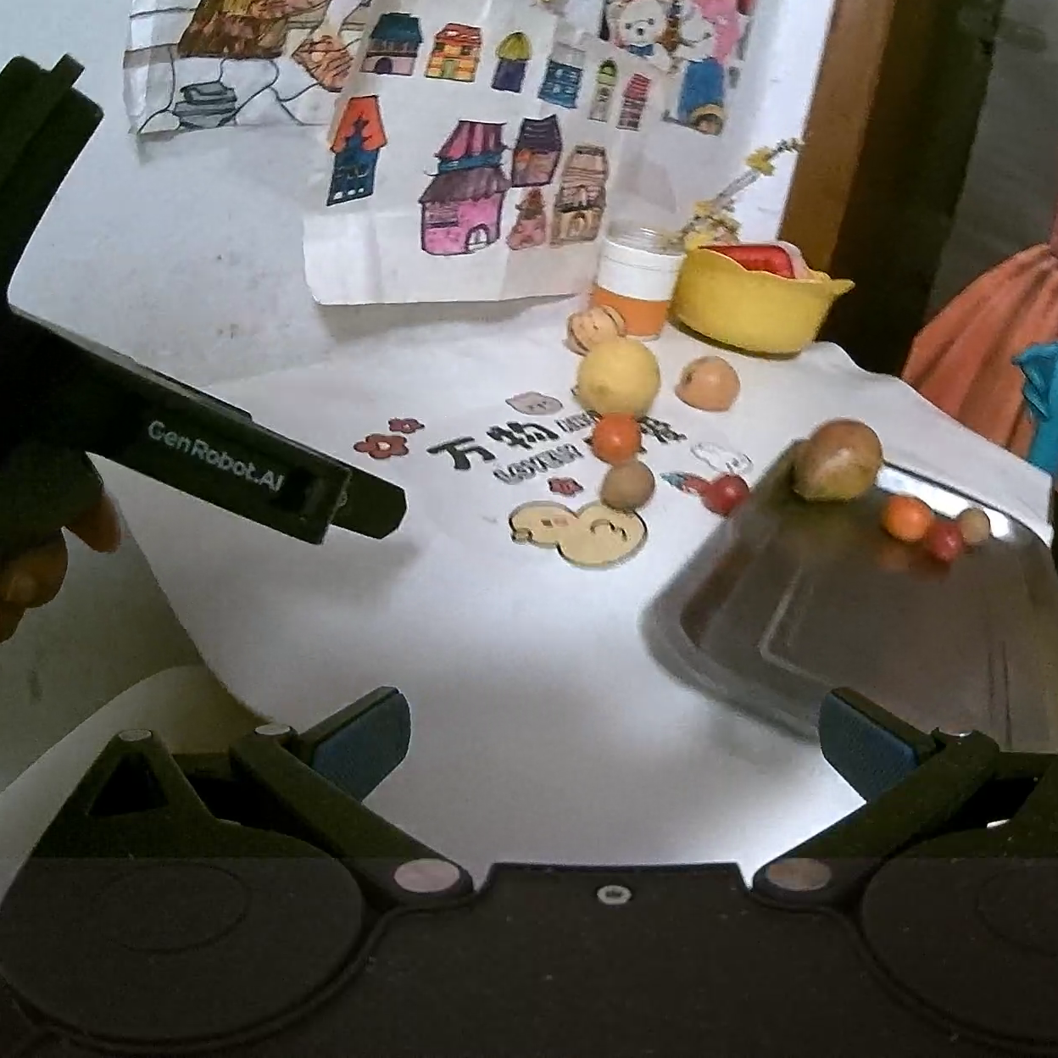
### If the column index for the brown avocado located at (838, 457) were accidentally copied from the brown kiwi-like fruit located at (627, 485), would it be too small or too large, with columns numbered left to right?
too small

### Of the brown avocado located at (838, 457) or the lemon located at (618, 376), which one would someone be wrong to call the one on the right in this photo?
the lemon

